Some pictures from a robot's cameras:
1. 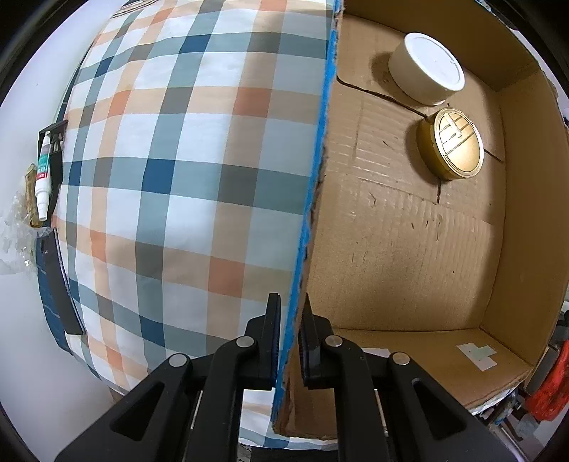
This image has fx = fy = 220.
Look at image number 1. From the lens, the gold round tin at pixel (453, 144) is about 13 centimeters away.
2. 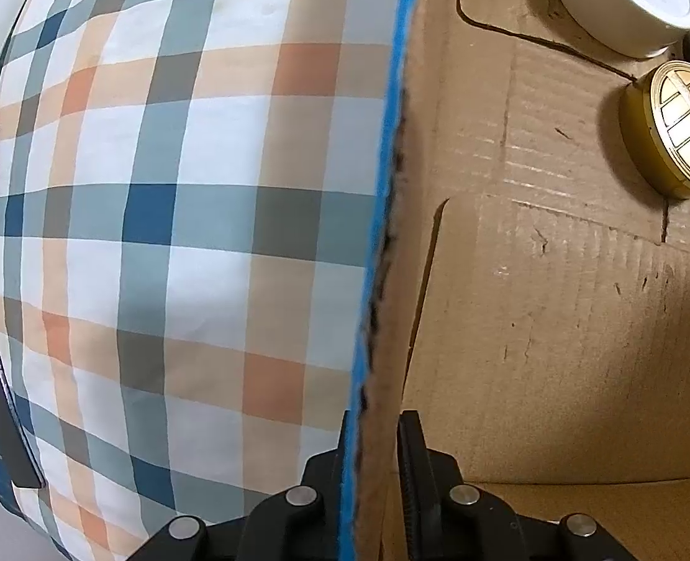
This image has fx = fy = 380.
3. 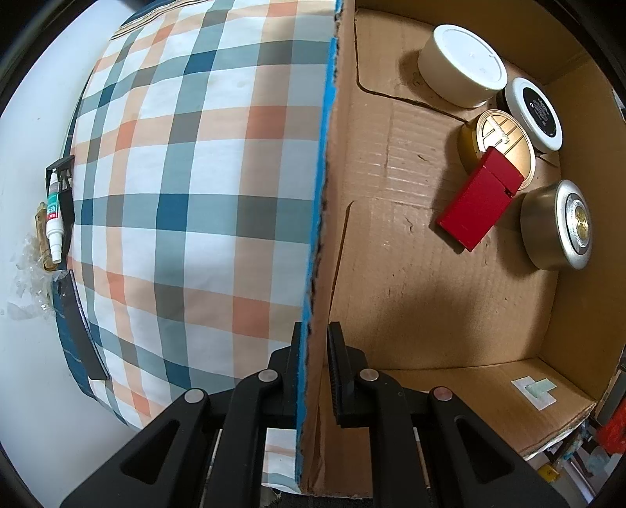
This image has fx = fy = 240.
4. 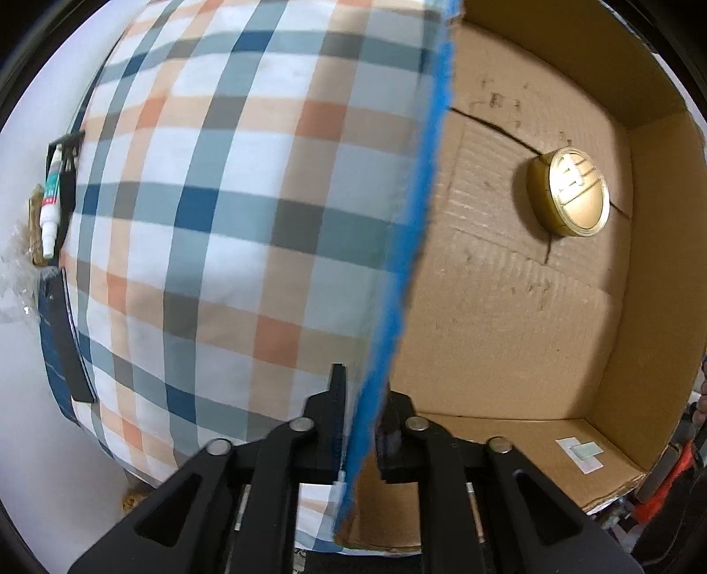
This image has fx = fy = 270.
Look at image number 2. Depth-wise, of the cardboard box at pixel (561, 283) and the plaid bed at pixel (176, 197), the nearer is the cardboard box.
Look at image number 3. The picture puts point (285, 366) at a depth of 8 centimeters.
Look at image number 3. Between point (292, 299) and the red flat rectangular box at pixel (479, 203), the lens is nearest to the red flat rectangular box at pixel (479, 203).
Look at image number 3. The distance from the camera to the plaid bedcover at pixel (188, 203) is 17 centimeters.
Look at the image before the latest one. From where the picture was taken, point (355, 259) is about 16 centimeters away.
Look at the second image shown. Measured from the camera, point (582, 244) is 14 centimeters away.
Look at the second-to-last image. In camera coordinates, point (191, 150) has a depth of 16 centimeters.
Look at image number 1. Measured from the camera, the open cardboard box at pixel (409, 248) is 16 centimeters away.
